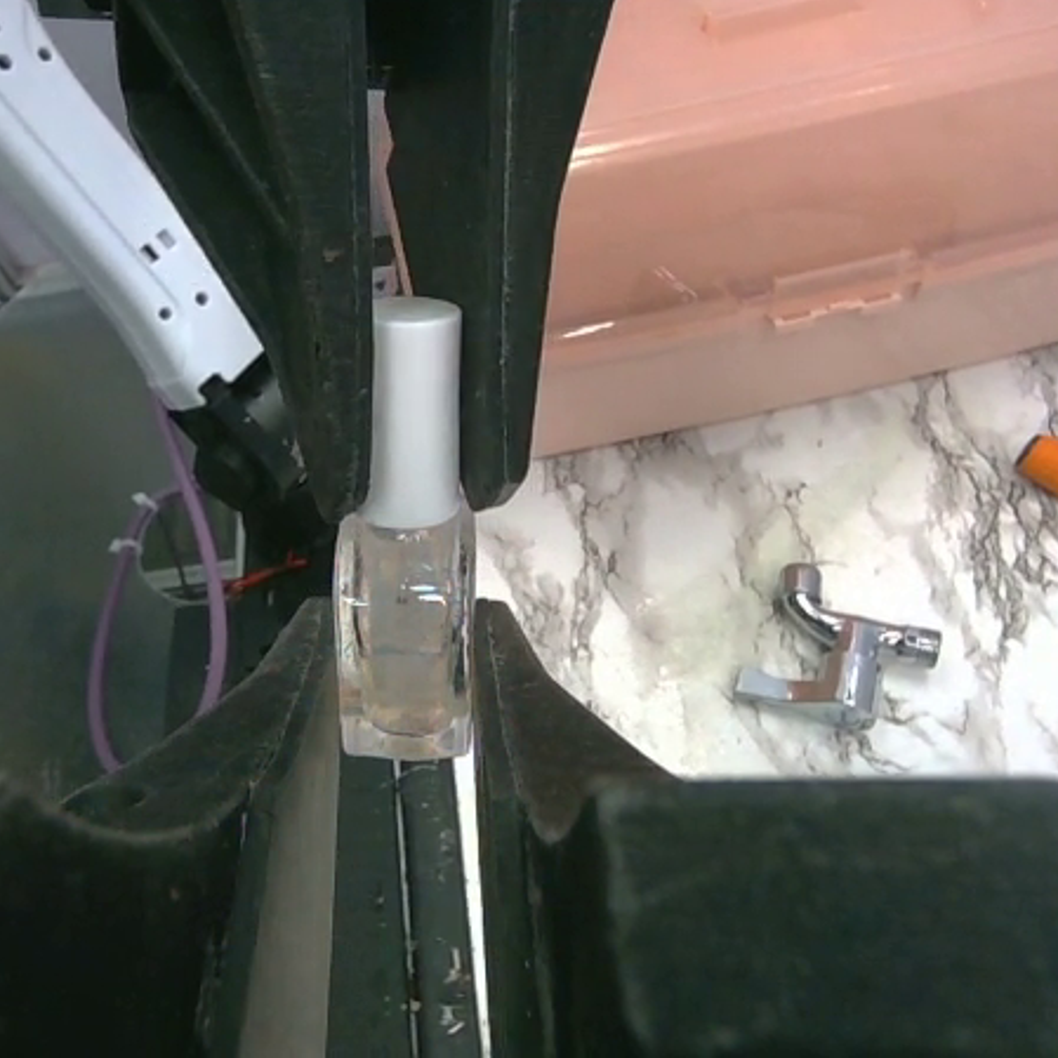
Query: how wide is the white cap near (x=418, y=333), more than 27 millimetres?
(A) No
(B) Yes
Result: (A)
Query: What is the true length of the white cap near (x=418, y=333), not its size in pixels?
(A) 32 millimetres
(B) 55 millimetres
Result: (A)
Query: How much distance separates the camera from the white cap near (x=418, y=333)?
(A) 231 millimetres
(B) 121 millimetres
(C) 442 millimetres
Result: (B)
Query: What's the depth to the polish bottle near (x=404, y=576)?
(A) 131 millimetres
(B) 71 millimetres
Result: (A)
